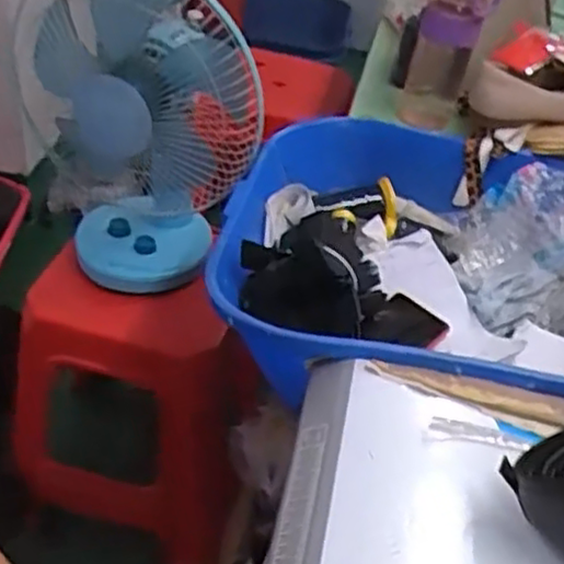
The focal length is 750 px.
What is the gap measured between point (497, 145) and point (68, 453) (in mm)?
902

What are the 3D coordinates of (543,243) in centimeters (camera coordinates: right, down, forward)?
(34.0, -4.9, 100.3)

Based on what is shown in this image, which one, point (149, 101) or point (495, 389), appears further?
point (149, 101)

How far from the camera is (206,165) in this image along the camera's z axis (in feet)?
3.29

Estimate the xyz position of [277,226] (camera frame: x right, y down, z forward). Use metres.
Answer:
(-0.006, -0.070, 0.954)

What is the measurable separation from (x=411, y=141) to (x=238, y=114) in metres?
0.27

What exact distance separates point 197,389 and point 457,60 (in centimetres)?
59.8

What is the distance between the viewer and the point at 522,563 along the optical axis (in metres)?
0.54

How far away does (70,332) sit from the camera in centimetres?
108.7

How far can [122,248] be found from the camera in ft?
3.73

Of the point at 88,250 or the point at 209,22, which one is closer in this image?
the point at 209,22

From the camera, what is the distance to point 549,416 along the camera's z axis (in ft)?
2.15

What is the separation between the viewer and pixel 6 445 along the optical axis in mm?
1270

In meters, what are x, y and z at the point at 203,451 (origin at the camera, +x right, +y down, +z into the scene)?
(-0.125, 0.270, 1.174)

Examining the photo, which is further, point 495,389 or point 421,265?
point 421,265

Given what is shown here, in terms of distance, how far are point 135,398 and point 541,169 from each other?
2.609ft

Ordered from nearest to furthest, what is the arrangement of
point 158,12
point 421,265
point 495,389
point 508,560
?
point 508,560 < point 495,389 < point 158,12 < point 421,265

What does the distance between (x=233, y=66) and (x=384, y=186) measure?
287 millimetres

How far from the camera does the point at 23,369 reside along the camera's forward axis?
3.643ft

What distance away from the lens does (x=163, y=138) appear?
985 millimetres

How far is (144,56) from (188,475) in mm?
640

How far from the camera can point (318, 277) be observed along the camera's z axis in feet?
2.56

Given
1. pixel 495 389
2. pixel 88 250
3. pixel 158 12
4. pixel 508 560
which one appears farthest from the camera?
pixel 88 250
